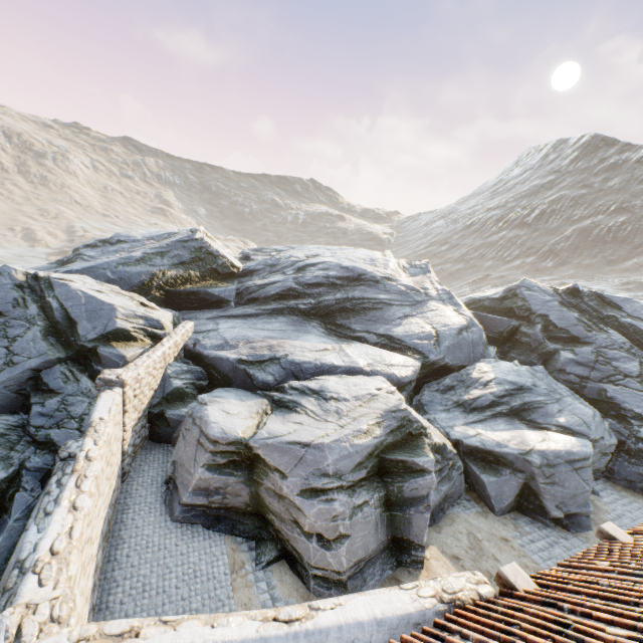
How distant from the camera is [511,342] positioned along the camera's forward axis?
64.5 feet

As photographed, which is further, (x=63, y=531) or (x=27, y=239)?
(x=27, y=239)

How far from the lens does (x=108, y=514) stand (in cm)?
730

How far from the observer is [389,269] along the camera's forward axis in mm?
19766

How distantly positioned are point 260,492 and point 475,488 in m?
7.65

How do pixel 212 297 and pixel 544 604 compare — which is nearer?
pixel 544 604

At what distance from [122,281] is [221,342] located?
5.79 m

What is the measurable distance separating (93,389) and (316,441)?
7.63 m

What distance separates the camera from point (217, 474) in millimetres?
8164

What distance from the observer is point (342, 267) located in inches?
739

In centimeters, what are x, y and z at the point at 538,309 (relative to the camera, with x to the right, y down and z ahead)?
(1255, -67, 1864)

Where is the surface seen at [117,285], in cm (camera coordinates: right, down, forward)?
(-924, -161, 1452)

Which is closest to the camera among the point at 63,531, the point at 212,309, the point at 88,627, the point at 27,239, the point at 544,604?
the point at 88,627

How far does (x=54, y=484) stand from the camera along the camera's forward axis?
7578mm

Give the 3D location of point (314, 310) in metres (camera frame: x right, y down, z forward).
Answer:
(-0.34, -0.55, 16.81)

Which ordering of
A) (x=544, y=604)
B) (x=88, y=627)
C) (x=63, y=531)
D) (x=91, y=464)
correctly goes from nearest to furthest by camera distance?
(x=88, y=627)
(x=544, y=604)
(x=63, y=531)
(x=91, y=464)

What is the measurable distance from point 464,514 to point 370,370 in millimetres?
5435

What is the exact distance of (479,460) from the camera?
11133 millimetres

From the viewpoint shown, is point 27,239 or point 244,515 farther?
point 27,239

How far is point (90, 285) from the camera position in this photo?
12578 millimetres

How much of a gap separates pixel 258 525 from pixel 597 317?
20626 millimetres

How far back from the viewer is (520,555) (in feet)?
29.8

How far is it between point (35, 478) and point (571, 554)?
15314mm
